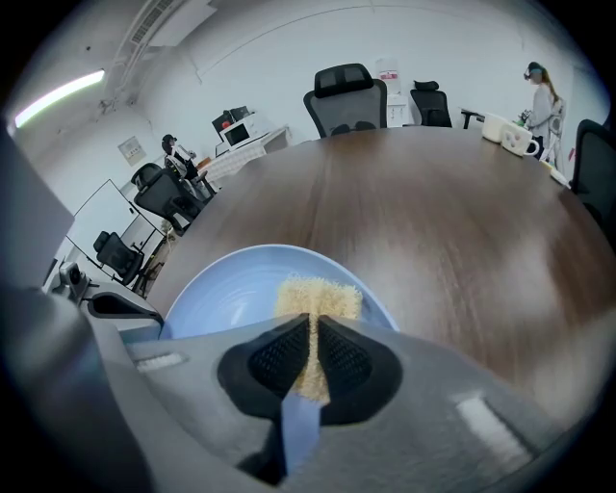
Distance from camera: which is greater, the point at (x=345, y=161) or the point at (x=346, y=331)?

point at (x=345, y=161)

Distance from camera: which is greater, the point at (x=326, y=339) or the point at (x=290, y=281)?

point at (x=290, y=281)

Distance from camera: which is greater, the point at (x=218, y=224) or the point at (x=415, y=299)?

point at (x=218, y=224)

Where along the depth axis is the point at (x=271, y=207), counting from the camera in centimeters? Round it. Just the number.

27

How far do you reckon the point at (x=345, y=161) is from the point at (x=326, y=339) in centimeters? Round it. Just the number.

36

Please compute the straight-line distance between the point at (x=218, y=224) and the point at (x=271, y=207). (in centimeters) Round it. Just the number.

14

